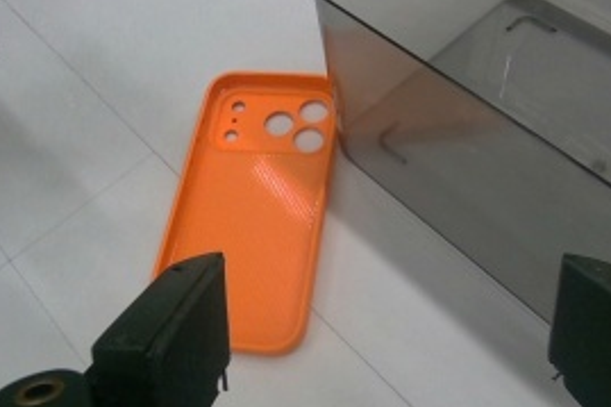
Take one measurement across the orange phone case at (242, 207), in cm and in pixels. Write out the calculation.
Actual size ≈ 7.6 cm
Edges: (178, 197), (321, 220)
Size in the image = √((321 − 178)² + (220 − 197)²) = 145 px
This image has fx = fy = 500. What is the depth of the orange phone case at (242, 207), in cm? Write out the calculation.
Distance from the camera = focal length × actual size / size in the image = 500 × 7.6 / 145 = 26.2 cm
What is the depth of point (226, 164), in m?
0.263
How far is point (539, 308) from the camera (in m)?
0.213
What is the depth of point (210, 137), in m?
0.271
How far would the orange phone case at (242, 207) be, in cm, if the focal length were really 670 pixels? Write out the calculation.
Distance from the camera = focal length × actual size / size in the image = 670 × 7.6 / 145 = 35.1 cm
